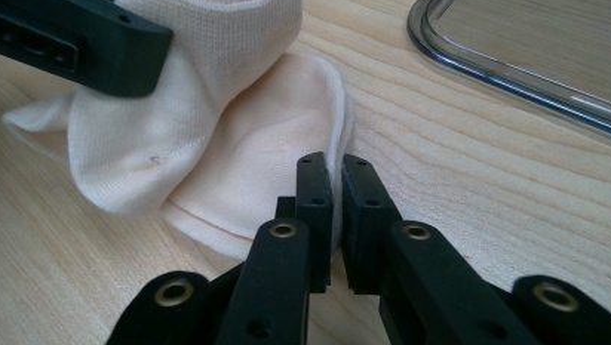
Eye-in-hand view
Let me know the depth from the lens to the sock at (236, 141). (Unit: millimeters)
Looks like 118mm.
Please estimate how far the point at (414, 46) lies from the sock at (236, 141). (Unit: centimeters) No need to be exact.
Estimated: 9cm.
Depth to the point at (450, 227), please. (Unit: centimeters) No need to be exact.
It's about 11cm away.
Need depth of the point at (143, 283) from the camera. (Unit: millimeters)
It's about 108mm away.
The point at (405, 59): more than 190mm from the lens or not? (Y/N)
N.
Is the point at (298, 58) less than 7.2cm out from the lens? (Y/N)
N.
